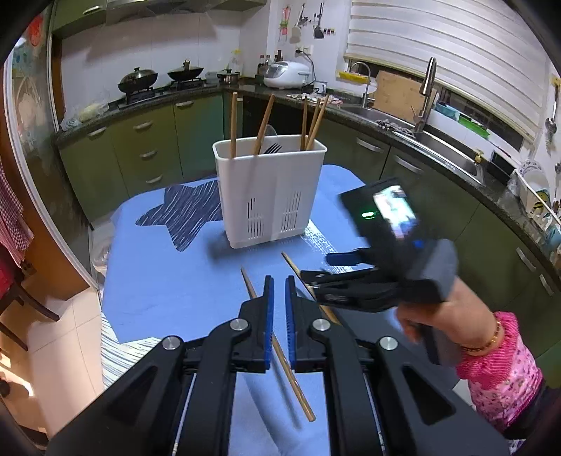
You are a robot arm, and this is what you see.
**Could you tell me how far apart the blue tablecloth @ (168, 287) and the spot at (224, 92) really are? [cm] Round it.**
Looks like 156 cm.

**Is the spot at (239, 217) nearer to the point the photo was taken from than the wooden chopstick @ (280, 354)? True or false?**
false

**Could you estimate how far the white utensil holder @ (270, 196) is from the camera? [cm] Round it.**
Roughly 29 cm from the viewpoint.

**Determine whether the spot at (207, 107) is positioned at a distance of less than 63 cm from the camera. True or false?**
false

